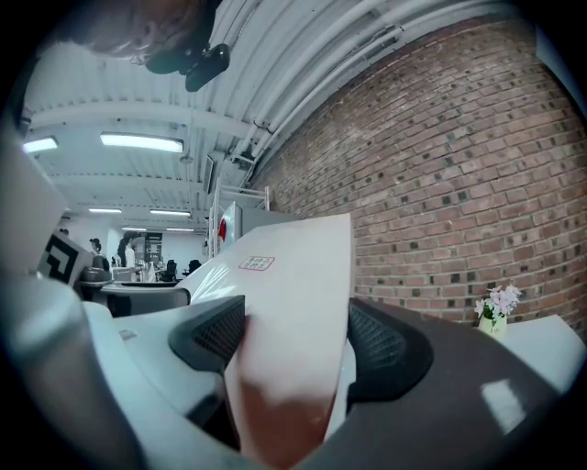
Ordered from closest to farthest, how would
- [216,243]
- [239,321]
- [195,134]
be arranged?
[239,321], [216,243], [195,134]

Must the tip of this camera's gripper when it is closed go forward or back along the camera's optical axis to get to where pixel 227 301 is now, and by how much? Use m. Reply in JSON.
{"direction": "back", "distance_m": 0.034}

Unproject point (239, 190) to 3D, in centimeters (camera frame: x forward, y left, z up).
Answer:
(148.4, 63.4, 46.6)

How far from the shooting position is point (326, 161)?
1027mm

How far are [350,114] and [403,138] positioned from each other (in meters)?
0.49

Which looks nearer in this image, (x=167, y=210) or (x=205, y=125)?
(x=205, y=125)

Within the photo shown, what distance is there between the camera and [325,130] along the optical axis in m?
1.04

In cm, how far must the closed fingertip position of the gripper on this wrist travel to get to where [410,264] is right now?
73.7

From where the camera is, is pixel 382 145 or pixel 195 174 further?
pixel 195 174

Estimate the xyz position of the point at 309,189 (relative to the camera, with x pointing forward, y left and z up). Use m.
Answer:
(1.175, -0.124, 0.364)

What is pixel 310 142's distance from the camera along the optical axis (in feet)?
3.89

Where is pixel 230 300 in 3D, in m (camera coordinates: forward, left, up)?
(0.074, 0.039, -0.042)

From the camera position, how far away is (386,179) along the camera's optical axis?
66.3 cm

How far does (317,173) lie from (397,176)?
2.076ft

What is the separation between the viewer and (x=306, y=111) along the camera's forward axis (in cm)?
118.5

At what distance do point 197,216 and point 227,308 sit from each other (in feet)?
15.95

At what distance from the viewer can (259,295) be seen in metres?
0.10

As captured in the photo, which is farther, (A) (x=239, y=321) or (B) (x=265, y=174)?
(B) (x=265, y=174)

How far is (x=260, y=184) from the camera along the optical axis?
2077mm

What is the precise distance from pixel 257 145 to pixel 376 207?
157.6 cm

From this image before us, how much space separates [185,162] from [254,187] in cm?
115.3

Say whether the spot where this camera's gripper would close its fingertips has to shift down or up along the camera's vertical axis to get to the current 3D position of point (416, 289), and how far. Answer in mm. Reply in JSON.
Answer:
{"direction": "down", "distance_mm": 231}

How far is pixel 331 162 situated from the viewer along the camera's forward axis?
0.98 meters

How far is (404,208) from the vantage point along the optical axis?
1.950 feet

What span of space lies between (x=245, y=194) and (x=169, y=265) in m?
4.86

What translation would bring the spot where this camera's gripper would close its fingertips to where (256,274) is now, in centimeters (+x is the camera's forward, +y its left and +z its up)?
(1.0, 2.8, 1.4)

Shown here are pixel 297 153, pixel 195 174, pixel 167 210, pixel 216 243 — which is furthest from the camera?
pixel 167 210
